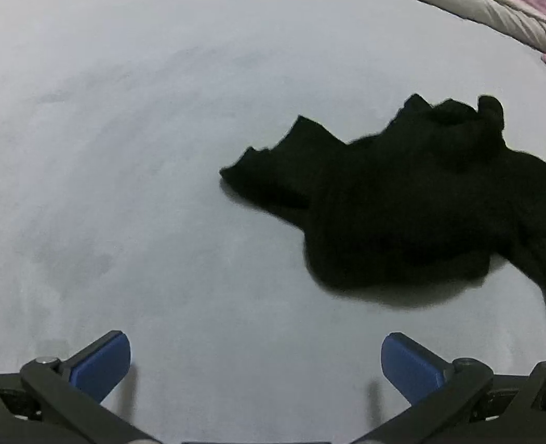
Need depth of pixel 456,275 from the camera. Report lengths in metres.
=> Approximately 0.210 meters.
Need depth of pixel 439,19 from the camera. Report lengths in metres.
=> Approximately 0.649 meters.
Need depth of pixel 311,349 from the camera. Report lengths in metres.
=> Approximately 0.174 meters.
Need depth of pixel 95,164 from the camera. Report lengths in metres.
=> Approximately 0.234 meters.
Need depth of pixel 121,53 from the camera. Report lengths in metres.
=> Approximately 0.347 meters.
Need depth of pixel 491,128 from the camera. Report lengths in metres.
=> Approximately 0.223 meters.
